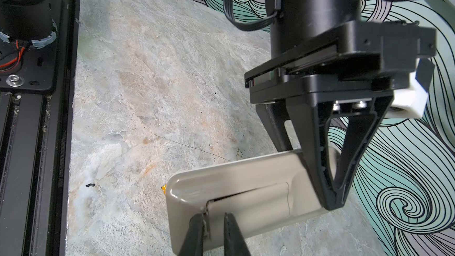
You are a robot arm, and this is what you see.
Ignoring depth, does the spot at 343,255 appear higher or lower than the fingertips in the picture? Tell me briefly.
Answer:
In the picture, the spot at 343,255 appears lower than the fingertips.
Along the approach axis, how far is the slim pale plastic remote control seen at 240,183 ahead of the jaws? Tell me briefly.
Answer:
About 1.9 centimetres, forward only.
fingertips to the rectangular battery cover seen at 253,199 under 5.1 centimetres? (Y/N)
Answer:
Y
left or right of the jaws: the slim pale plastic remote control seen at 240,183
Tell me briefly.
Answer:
Right.
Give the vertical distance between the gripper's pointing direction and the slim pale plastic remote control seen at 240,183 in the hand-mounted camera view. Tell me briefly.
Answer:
Estimate: 0.8 centimetres up.
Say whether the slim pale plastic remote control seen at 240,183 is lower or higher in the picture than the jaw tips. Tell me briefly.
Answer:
The slim pale plastic remote control seen at 240,183 is higher in the picture.
